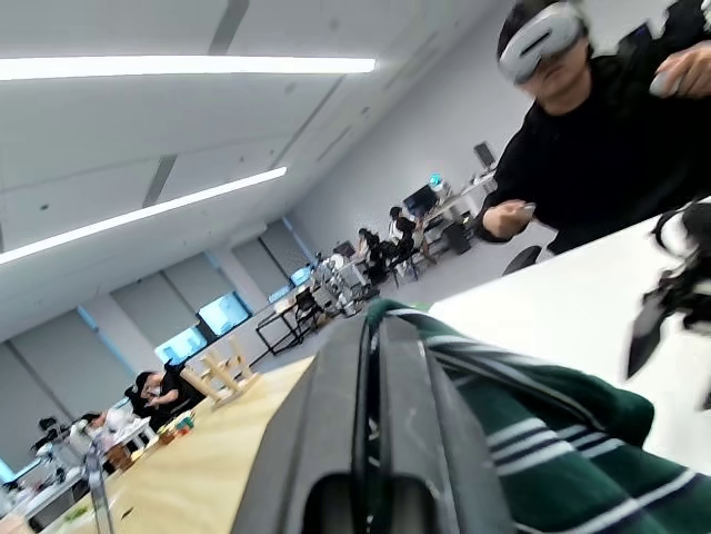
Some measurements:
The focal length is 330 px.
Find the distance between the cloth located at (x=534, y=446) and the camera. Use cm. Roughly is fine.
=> approx. 8 centimetres
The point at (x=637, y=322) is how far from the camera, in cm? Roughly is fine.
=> approx. 23 centimetres
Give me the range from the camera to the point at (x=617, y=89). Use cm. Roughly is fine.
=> approx. 79 centimetres
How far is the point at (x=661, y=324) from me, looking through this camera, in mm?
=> approx. 226 millimetres
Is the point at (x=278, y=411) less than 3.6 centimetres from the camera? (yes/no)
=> no
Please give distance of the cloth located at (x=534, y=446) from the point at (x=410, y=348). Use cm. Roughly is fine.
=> approx. 4 centimetres
